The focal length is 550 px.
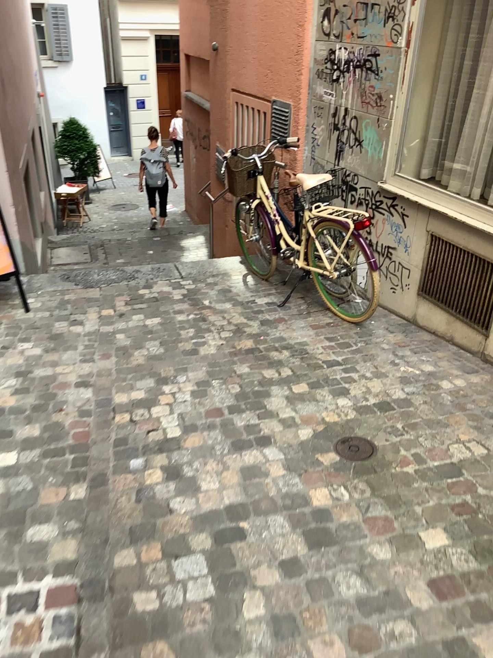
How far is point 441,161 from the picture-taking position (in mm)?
3469

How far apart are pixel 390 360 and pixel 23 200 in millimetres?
3237

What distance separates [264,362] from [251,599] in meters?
1.60

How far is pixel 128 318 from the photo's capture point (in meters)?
3.81

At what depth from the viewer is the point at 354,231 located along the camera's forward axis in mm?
3357

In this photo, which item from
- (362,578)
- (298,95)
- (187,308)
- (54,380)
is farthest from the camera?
(298,95)

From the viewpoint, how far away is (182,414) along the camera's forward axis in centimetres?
268

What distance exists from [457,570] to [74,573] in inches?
49.0

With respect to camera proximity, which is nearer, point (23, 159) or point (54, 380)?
point (54, 380)

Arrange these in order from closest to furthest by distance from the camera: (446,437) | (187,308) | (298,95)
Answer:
(446,437)
(187,308)
(298,95)

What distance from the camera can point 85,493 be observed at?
2156mm

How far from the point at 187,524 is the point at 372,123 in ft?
9.25

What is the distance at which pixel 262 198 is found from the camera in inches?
161

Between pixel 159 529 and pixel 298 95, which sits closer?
pixel 159 529

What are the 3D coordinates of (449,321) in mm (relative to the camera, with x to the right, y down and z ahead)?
(1231, -3, 3299)

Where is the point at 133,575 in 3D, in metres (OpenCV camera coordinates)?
(-0.37, 0.83, 1.79)

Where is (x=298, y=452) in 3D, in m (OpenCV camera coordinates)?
(0.23, 0.57, 2.37)

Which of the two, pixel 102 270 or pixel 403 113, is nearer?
pixel 403 113

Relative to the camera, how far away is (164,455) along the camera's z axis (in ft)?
7.81

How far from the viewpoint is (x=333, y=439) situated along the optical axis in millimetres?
2445

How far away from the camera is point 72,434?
2523mm

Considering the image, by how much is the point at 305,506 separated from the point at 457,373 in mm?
1354

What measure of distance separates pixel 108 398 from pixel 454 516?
5.65ft
